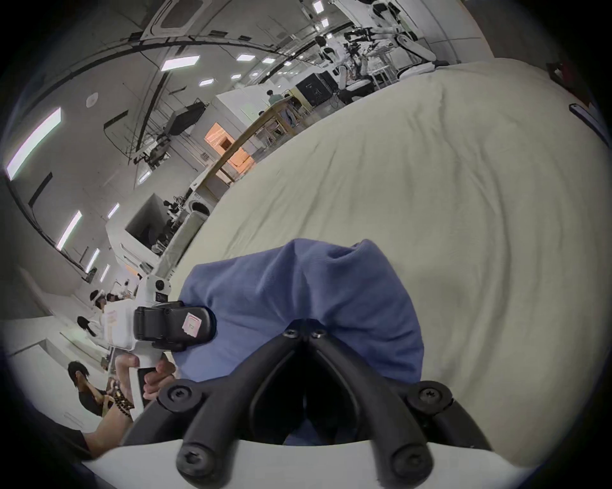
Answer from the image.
which of pixel (312,135) and pixel (277,210) does the camera see from farther away
a) pixel (312,135) b) pixel (277,210)
Answer: a
Can you tell how far pixel (261,152) is from the camera?
a) 634.3 centimetres b) 311.6 centimetres
Answer: a
Say how far pixel (261,152) is from pixel (347,193).
a) 729.9 centimetres b) 1442.6 centimetres c) 2851.4 centimetres d) 5635.9 centimetres
Answer: a
Between pixel (347,193) and pixel (452,279), which is nearer the lens?
a) pixel (452,279) b) pixel (347,193)
Answer: a
